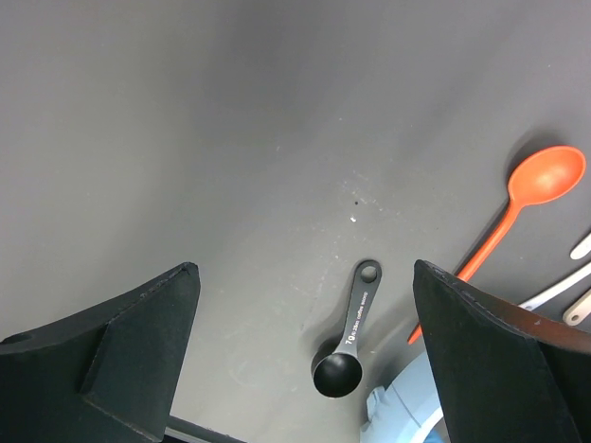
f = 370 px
Say which is nearer to the lens: the surface at [508, 355] or the orange-red spoon seen at [525, 199].
the surface at [508, 355]
What's the z-distance of the black scoop spoon seen at [347, 347] from the camera?
264 millimetres
Looking at this photo, what's the depth of the surface at [170, 233]?
241 millimetres
Is the surface at [101, 62] nearer than 130 millimetres to the camera or not? Return a boolean.
false
What distance separates the surface at [293, 304] from the camera?
270 millimetres
